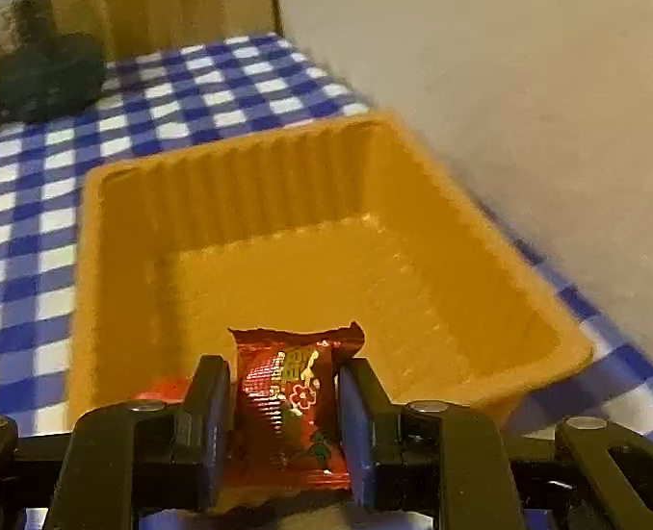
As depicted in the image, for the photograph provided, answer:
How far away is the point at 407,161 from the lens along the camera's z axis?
1.423 feet

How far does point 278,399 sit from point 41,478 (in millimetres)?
58

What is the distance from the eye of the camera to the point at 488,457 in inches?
3.30

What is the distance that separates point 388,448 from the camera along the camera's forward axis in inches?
3.91

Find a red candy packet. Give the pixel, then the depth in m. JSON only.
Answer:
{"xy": [290, 403], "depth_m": 0.136}

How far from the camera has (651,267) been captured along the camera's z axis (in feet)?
1.123

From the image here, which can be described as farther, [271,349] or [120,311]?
[120,311]

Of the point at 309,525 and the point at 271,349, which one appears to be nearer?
the point at 271,349

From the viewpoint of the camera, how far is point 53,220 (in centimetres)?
53.6

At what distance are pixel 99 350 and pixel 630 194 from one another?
0.269 m

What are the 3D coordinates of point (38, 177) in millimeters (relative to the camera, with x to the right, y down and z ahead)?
(-253, -75, 597)

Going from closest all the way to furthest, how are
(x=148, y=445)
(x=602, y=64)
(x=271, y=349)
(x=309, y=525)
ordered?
(x=148, y=445) → (x=271, y=349) → (x=309, y=525) → (x=602, y=64)

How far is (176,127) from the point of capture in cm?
64.7

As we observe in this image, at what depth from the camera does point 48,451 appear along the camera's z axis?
0.087 meters

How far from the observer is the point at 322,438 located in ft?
0.435

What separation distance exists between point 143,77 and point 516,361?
583mm

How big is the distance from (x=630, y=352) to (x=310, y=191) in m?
0.233

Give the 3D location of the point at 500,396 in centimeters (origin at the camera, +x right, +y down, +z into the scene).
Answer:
(6.6, 5.1, 26.8)
